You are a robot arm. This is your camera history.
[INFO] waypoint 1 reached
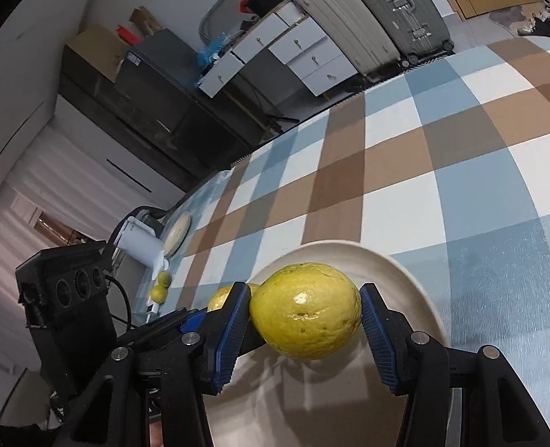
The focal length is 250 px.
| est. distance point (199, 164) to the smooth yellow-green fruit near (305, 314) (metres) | 2.794 |
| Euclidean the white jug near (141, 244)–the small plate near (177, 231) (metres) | 0.286 |
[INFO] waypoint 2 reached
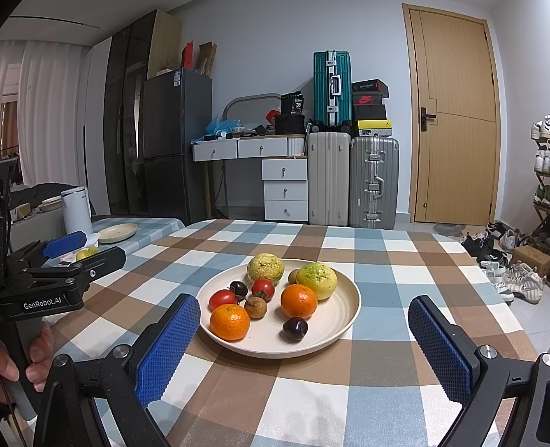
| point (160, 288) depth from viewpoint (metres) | 0.378 |
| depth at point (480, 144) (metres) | 1.993 |
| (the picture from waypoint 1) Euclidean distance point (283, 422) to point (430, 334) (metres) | 0.128 |
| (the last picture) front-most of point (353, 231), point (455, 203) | point (353, 231) |
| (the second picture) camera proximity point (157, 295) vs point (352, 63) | point (157, 295) |
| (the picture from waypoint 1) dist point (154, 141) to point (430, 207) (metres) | 2.924 |
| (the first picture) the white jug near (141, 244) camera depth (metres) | 1.099 |
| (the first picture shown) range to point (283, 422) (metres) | 0.146 |
